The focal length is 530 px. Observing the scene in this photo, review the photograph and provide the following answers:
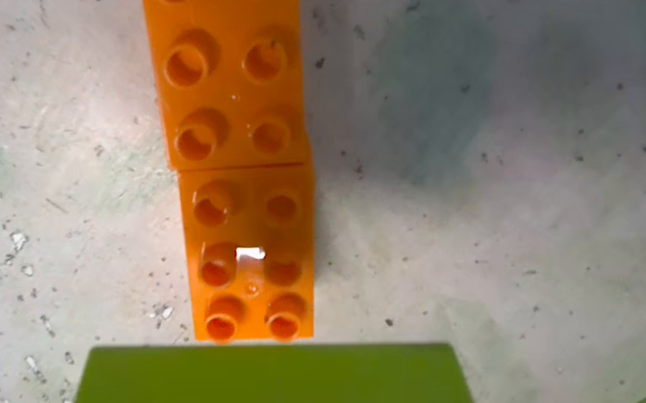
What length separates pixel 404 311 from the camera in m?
0.17

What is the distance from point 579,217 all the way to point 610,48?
4.5cm

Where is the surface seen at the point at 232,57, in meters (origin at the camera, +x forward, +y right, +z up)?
(0.105, -0.019, 0.028)

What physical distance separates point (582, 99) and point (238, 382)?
0.365 ft

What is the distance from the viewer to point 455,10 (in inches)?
5.03

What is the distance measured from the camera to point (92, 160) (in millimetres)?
136

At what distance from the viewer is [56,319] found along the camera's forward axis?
0.16 meters

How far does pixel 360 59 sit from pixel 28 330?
127 millimetres

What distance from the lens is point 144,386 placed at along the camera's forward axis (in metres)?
0.08

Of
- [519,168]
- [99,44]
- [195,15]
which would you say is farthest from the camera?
[519,168]

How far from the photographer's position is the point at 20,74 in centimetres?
12.3

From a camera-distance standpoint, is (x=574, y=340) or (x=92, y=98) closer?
(x=92, y=98)

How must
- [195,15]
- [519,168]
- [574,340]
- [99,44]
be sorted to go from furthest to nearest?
[574,340] > [519,168] > [99,44] > [195,15]

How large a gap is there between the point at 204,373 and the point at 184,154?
1.84 inches

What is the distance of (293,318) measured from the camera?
13.6cm

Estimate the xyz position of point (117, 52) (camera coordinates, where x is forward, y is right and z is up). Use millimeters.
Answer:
(124, -51, 35)

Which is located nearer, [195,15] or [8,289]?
[195,15]

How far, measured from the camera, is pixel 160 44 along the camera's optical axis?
0.10 metres

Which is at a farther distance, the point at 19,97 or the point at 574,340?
the point at 574,340

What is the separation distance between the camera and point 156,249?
15.1 cm

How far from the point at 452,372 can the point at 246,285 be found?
5.9 cm

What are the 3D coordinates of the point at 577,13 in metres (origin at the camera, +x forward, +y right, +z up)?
(0.131, 0.060, 0.043)

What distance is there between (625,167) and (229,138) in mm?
108
